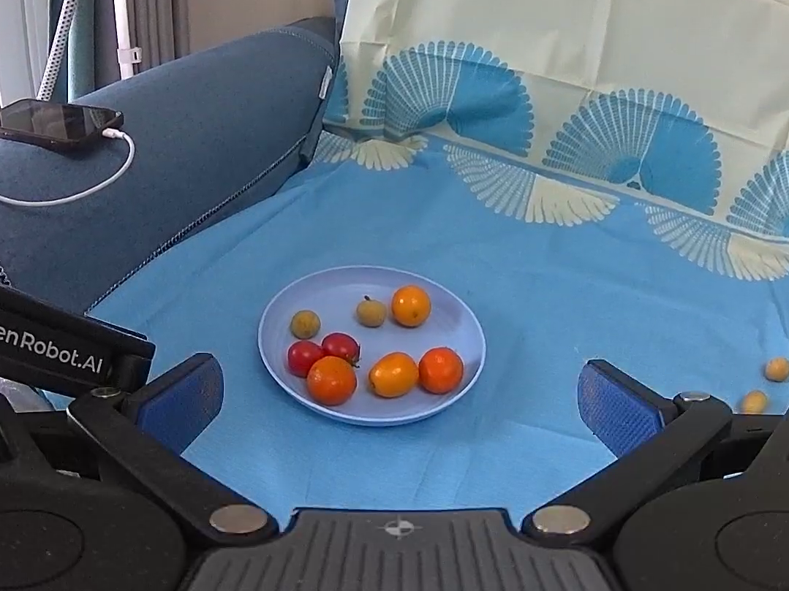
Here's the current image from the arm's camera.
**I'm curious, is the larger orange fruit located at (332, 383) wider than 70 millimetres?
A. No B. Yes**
A

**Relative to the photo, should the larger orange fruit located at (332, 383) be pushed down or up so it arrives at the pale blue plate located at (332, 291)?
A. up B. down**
A

